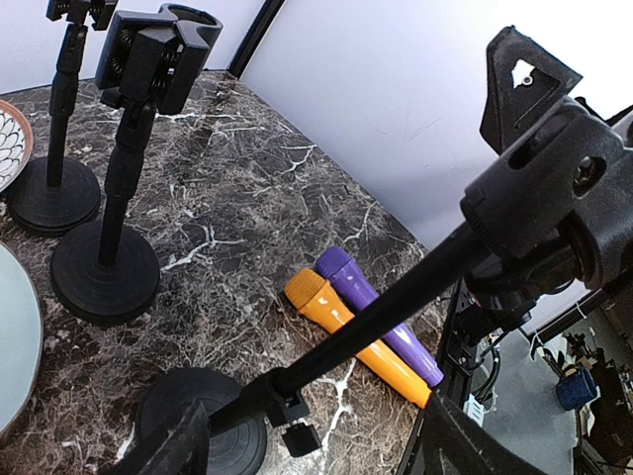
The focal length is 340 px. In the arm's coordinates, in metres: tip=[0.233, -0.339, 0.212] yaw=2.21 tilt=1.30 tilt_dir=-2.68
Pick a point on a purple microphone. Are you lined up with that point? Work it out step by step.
Purple microphone: pixel (337, 266)
Going straight down, the gripper lands at: (178, 472)
Offset right in the image ≈ 0.133 m
Offset up in the image ≈ 0.250 m
Image right, in the arm's axes = (cos(yaw), sin(yaw)) = (cos(2.21), sin(2.21)) = (-0.597, 0.803)
Image up, in the arm's axes = (-sin(yaw), cos(yaw)) = (-0.803, -0.597)
Move = offset right × image right + offset up × image up = 0.133 × (-0.597, 0.803) + 0.250 × (-0.803, -0.597) = (-0.280, -0.042) m
New position = tip + move = (0.233, -0.339) + (-0.280, -0.042) = (-0.047, -0.381) m
Distance to move = √((-0.280)² + (-0.042)²) = 0.283 m
Lined up (within 0.02 m)? 0.283 ≥ 0.02, so no
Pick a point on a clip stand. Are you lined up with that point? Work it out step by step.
Clip stand: pixel (53, 197)
Going straight down, the gripper lands at: (178, 472)
Offset right in the image ≈ -0.195 m
Offset up in the image ≈ 0.201 m
Image right, in the arm's axes = (cos(yaw), sin(yaw)) = (cos(2.21), sin(2.21)) = (-0.597, 0.803)
Image up, in the arm's axes = (-sin(yaw), cos(yaw)) = (-0.803, -0.597)
Move = offset right × image right + offset up × image up = -0.195 × (-0.597, 0.803) + 0.201 × (-0.803, -0.597) = (-0.045, -0.277) m
New position = tip + move = (0.233, -0.339) + (-0.045, -0.277) = (0.188, -0.616) m
Distance to move = √((-0.045)² + (-0.277)²) = 0.281 m
Lined up (within 0.02 m)? 0.281 ≥ 0.02, so no
